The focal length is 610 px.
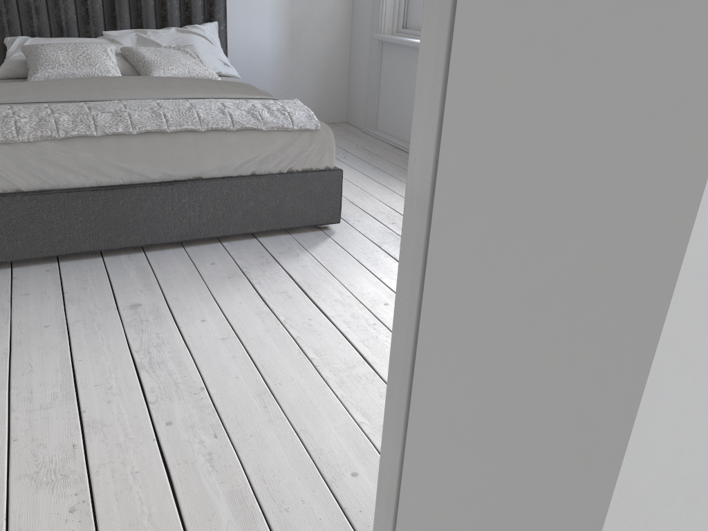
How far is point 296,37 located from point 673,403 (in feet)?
17.3

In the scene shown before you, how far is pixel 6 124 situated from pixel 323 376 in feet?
5.20

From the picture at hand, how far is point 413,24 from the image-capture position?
4.80 m

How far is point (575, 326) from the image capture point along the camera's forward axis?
1.27 ft

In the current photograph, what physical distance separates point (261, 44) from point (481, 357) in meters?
5.07

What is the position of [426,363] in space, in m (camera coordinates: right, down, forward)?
(0.07, 0.09, 0.56)

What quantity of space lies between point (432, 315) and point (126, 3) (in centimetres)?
430

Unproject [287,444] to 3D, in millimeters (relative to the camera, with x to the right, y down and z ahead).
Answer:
(-178, 485, 1639)

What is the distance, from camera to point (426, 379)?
0.56 meters

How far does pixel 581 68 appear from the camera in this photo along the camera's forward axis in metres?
0.36

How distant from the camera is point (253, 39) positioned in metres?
5.06

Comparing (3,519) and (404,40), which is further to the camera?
(404,40)

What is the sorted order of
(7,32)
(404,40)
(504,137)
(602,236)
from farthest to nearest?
1. (404,40)
2. (7,32)
3. (504,137)
4. (602,236)

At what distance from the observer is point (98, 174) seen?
2511mm

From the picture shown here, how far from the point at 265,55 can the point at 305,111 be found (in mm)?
2509

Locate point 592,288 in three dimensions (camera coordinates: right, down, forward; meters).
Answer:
(0.14, 0.02, 0.37)

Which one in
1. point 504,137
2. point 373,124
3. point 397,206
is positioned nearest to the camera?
point 504,137

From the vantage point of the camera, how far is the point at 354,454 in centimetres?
162

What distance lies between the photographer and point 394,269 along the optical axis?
273 centimetres

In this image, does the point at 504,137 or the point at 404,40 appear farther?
the point at 404,40

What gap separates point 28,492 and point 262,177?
1716 mm

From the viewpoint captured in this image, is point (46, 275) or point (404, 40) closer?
point (46, 275)

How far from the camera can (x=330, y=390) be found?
187 cm
